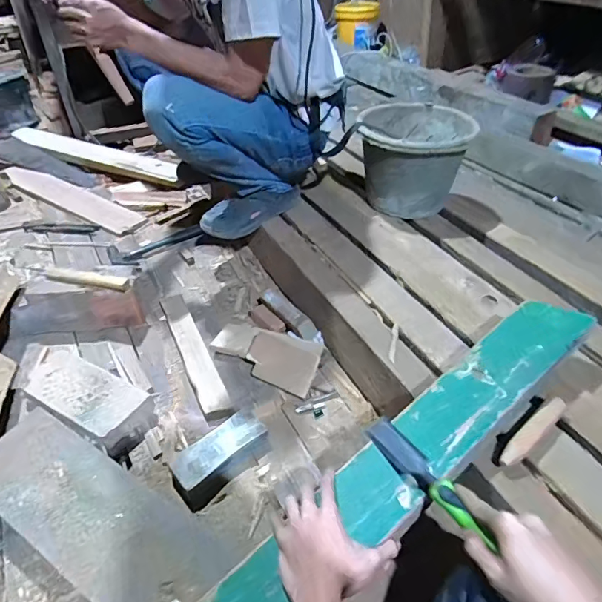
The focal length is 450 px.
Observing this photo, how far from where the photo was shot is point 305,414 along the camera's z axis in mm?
855

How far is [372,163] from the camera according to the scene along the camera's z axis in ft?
3.700

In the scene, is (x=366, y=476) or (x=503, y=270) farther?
(x=503, y=270)

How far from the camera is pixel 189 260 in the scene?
1266 mm

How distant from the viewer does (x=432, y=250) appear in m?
1.061

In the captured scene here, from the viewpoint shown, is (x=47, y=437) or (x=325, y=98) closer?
(x=47, y=437)

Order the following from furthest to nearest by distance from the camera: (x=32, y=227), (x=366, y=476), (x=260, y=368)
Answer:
1. (x=32, y=227)
2. (x=260, y=368)
3. (x=366, y=476)

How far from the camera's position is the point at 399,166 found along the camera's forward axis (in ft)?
3.469

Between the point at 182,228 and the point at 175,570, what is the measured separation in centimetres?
103.4

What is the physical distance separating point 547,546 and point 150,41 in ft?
3.103

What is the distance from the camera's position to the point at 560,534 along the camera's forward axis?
57.2cm

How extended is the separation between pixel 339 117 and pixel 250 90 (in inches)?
11.72

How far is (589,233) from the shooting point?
4.356 ft

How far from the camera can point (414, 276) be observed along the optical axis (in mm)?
976

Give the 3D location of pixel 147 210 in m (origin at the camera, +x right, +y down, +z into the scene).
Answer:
(-0.499, -0.295, 1.476)

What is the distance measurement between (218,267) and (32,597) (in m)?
0.800

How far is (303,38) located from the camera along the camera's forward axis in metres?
0.886

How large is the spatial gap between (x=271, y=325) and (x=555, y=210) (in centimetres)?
101.2

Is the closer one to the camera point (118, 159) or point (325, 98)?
point (325, 98)

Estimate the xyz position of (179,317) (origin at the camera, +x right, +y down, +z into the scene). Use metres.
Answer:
(-0.278, 0.038, 1.043)

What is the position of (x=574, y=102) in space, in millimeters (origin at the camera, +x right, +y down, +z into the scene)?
(1096, -796, 1824)

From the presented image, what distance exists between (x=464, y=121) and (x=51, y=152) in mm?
1484

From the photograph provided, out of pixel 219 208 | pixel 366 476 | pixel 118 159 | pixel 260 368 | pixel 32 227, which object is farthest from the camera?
pixel 118 159
